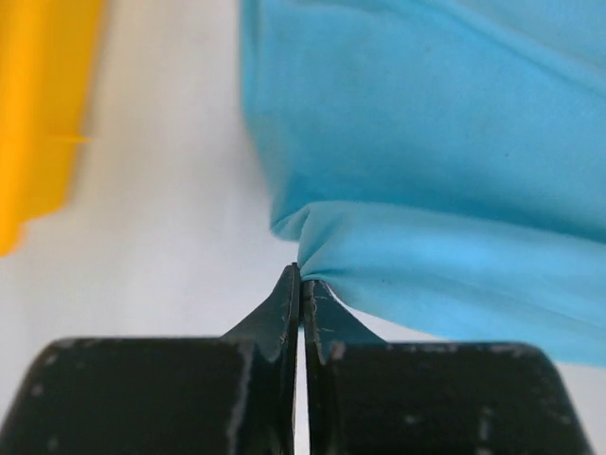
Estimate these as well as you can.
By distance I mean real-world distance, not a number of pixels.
* **d(point [349, 79], point [14, 285]):** 24 centimeters
* **d(point [347, 214], point [44, 331]):** 21 centimeters
* **d(point [344, 17], point [247, 262]):** 14 centimeters
* **point [349, 79] distance to camera:** 20 centimeters
* **distance camera to point [344, 17]:** 19 centimeters
* **range to point [14, 285]:** 23 centimeters
